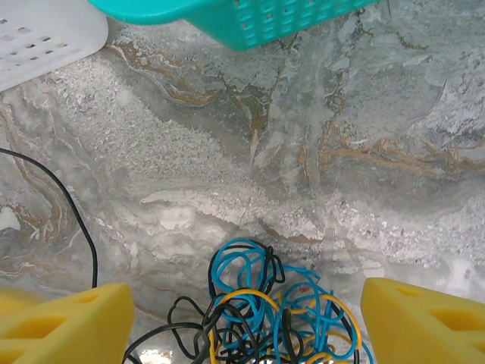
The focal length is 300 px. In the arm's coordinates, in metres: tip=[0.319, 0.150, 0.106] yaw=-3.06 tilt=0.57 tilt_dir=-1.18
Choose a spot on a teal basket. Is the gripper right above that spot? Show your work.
Teal basket: at (241, 24)
Where the gripper would land: (274, 254)
Gap right in the picture ~ -0.008 m
Gap up in the picture ~ 0.116 m
Picture right, in the arm's axes = (cos(yaw), sin(yaw)) = (cos(-3.06), sin(-3.06)) = (-0.997, -0.082)
Picture up, in the arm's axes = (-sin(yaw), cos(yaw)) = (0.082, -0.997)
Move = gap right * picture right + gap up * picture up = -0.008 * (-0.997, -0.082) + 0.116 * (0.082, -0.997) = (0.017, -0.115) m
Goal = tip + move = (0.319, 0.150) + (0.017, -0.115) = (0.336, 0.035) m
Length of the move = sqrt(0.017**2 + (-0.115)**2) = 0.116 m
Lined up (within 0.02 m)? 0.116 >= 0.02, so no
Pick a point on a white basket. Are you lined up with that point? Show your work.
White basket: at (46, 34)
Where the gripper would land: (274, 254)
Gap right in the picture ~ -0.115 m
Gap up in the picture ~ 0.124 m
Picture right, in the arm's axes = (cos(yaw), sin(yaw)) = (cos(-3.06), sin(-3.06)) = (-0.997, -0.082)
Picture up, in the arm's axes = (-sin(yaw), cos(yaw)) = (0.082, -0.997)
Move = gap right * picture right + gap up * picture up = -0.115 * (-0.997, -0.082) + 0.124 * (0.082, -0.997) = (0.125, -0.114) m
Goal = tip + move = (0.319, 0.150) + (0.125, -0.114) = (0.444, 0.036) m
Length of the move = sqrt(0.125**2 + (-0.114)**2) = 0.169 m
Lined up (within 0.02 m)? 0.169 >= 0.02, so no
